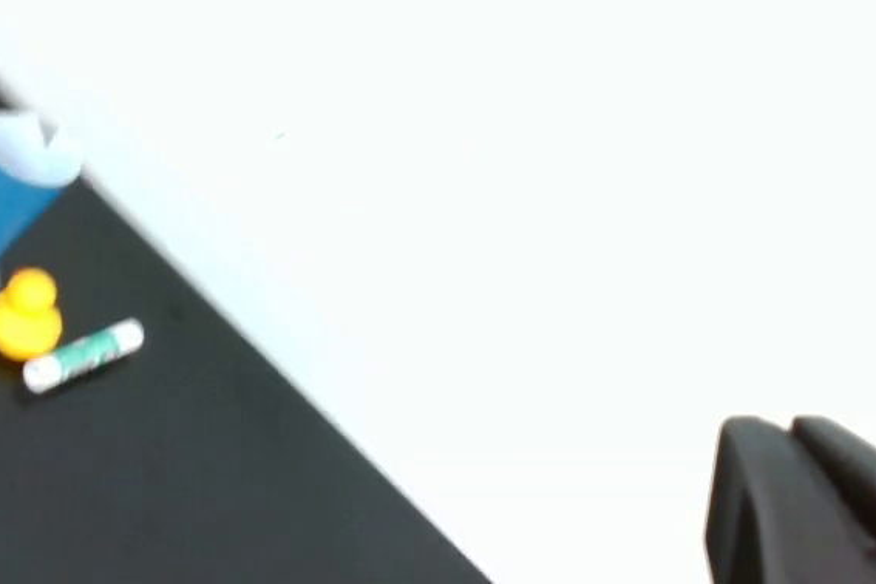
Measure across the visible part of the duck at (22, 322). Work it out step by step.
Actual size ≈ 5.6 cm
Endpoints: (14, 274), (29, 358)
Size in the image = √((29 − 14)² + (358 − 274)²) = 85 px
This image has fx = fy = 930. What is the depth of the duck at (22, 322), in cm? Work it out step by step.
Distance = focal length × actual size / size in the image = 930 × 5.6 / 85 = 61.3 cm
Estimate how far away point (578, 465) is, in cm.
75.4
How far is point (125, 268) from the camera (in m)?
0.744
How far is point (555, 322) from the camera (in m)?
0.706
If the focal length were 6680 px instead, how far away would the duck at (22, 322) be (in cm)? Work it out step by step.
Distance = focal length × actual size / size in the image = 6680 × 5.6 / 85 = 440.1 cm
